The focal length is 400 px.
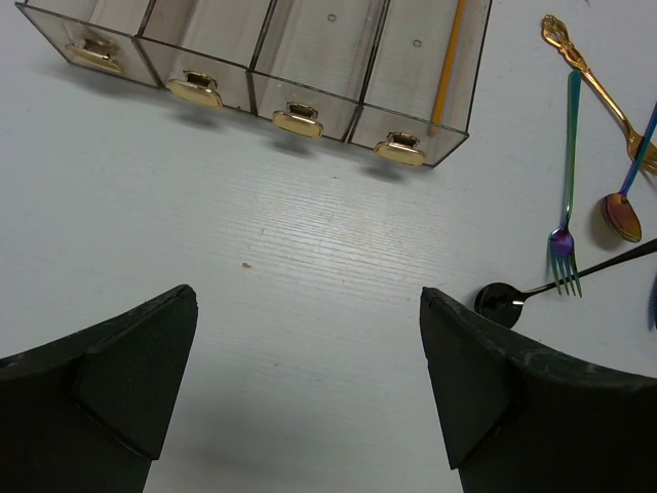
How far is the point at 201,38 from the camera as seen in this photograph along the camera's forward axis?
339mm

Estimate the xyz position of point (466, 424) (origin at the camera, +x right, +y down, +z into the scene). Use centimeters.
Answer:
(3.7, 4.4, 10.0)

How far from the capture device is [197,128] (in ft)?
1.081

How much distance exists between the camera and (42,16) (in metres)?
0.271

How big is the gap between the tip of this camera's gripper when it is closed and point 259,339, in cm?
17.3

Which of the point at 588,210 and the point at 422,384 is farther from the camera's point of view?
the point at 588,210

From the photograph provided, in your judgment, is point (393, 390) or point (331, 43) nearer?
point (393, 390)

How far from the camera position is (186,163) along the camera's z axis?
1.064ft

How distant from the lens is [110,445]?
0.299 feet

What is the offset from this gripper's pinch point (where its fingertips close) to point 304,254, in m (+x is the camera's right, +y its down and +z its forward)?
(-0.008, -0.014, 0.173)

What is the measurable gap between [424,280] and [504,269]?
71 mm

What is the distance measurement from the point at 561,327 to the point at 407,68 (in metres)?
0.258

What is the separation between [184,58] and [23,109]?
151 mm

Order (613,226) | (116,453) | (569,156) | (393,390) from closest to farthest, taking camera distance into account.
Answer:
1. (116,453)
2. (393,390)
3. (613,226)
4. (569,156)

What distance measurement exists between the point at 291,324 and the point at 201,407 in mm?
90

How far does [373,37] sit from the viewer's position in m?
0.356

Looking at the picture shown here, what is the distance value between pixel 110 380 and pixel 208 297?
22.3 cm

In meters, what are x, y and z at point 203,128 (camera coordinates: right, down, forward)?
(-0.096, -0.100, 0.330)

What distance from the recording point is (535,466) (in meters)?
0.071

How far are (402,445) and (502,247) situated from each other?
18.0cm

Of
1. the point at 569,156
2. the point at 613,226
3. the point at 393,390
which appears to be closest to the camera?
the point at 393,390

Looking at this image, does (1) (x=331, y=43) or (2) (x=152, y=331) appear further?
(1) (x=331, y=43)

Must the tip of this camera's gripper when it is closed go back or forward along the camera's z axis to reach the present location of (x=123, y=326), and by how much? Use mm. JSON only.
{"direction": "back", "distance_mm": 47}

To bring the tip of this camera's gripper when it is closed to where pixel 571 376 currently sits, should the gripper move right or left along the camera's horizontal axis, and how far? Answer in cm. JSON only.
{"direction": "right", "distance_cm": 4.8}

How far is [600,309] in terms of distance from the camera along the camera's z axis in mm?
339

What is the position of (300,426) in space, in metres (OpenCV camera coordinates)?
(-0.015, 0.133, 0.303)

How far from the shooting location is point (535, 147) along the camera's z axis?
14.01 inches
